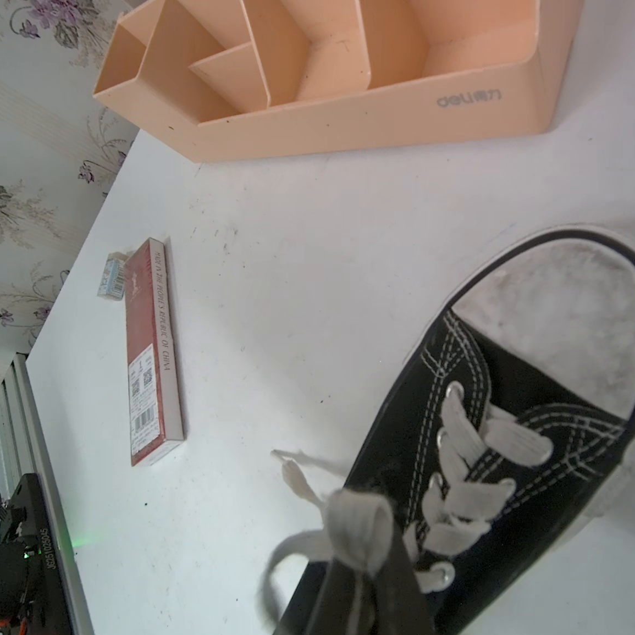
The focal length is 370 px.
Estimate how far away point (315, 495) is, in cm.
20.4
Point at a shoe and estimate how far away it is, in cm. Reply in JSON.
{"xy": [503, 447], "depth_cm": 12.0}
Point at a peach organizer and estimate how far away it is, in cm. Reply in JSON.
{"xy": [239, 78], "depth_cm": 26.4}
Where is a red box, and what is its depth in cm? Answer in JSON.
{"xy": [155, 410], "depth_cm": 27.8}
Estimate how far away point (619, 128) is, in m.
0.160
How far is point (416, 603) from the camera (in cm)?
6.7
